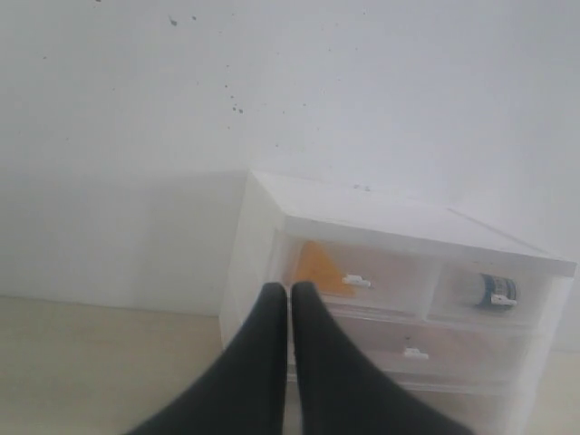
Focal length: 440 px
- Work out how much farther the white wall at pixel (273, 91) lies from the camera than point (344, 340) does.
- About 0.524 m.
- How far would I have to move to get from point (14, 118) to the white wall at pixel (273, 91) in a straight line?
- About 0.326 m.
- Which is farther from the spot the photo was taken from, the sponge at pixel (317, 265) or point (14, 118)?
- Point (14, 118).
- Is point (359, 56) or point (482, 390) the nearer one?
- Point (482, 390).
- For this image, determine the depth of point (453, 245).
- About 0.444 m.
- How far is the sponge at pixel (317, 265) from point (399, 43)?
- About 0.357 m.
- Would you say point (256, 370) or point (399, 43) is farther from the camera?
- Point (399, 43).
